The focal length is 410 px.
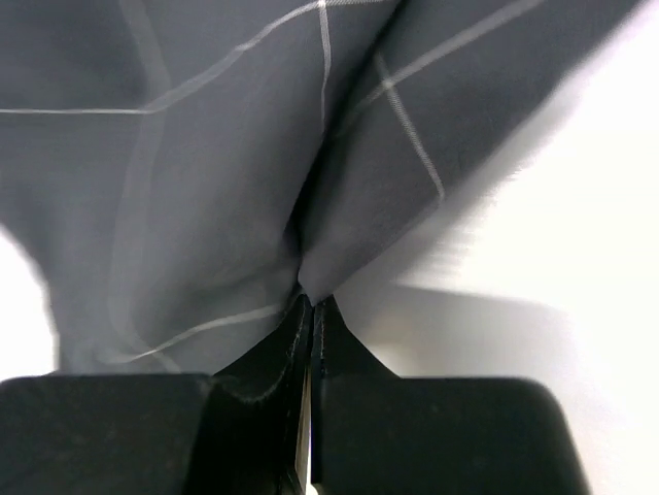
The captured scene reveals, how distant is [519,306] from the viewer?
131 millimetres

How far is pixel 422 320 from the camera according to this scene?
148 mm

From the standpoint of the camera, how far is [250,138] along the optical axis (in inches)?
5.27

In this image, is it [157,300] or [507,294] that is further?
[157,300]

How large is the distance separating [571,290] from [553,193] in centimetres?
3.0

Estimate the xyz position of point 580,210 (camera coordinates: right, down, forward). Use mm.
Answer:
(72, -12, 118)

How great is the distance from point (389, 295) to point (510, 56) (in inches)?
3.40

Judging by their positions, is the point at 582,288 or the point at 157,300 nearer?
the point at 582,288

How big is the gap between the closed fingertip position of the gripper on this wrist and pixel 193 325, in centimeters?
5.2

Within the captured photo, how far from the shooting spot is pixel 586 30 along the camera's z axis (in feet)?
0.351

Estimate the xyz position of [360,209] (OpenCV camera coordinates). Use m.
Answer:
(0.010, -0.013, 0.133)

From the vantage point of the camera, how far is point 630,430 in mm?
121

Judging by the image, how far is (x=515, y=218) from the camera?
12.6cm

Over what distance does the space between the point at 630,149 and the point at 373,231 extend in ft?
0.247

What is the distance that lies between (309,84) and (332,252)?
0.054m

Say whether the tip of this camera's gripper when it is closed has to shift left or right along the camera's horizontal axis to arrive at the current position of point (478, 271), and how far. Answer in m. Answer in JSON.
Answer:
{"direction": "right", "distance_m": 0.054}

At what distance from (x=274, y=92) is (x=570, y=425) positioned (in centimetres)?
14.2

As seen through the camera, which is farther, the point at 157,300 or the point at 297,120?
the point at 157,300

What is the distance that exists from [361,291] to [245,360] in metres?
0.077

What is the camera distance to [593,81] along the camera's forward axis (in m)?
0.110

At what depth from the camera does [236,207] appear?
14.0 cm

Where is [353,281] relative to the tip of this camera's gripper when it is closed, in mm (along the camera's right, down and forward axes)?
(14, -7, 10)

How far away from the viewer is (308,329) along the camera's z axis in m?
0.109

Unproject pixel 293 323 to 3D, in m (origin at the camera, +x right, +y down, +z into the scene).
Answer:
(-0.010, 0.020, 0.112)

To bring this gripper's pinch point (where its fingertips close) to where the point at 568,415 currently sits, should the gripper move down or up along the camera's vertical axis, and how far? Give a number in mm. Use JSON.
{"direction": "down", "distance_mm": 33}
